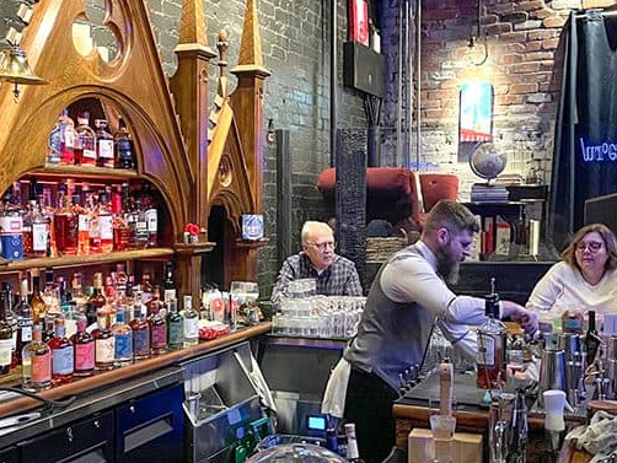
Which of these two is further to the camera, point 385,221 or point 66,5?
point 385,221

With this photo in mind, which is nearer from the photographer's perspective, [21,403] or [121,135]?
[21,403]

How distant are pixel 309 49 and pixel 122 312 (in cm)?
365

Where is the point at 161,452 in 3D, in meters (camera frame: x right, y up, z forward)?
(-0.66, -1.00, 3.71)

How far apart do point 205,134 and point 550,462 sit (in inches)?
110

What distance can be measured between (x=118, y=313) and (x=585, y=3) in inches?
229

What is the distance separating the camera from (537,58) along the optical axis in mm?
7958

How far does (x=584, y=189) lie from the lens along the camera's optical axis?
292 inches

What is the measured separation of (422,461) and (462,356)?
56.6 inches

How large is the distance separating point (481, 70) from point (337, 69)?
168cm

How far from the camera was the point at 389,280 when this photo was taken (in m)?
3.86

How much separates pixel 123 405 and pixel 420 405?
1.27 metres

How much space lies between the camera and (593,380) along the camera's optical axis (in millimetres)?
2847

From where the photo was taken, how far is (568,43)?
25.4ft

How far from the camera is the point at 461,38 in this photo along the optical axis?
26.9ft

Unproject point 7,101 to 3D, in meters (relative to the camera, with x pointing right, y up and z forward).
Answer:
(-1.16, 0.50, 3.27)

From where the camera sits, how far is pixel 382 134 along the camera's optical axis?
8403 mm

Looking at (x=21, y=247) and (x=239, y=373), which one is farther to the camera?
(x=239, y=373)

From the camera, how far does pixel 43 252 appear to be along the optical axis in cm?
356

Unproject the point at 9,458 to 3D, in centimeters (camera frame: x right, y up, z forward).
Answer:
(-101, -77, 280)

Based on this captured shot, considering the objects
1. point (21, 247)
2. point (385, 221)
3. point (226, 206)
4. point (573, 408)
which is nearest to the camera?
point (573, 408)

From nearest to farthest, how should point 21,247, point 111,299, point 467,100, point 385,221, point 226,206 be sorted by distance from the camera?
point 21,247 < point 111,299 < point 226,206 < point 385,221 < point 467,100

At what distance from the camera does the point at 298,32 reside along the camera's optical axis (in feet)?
21.9
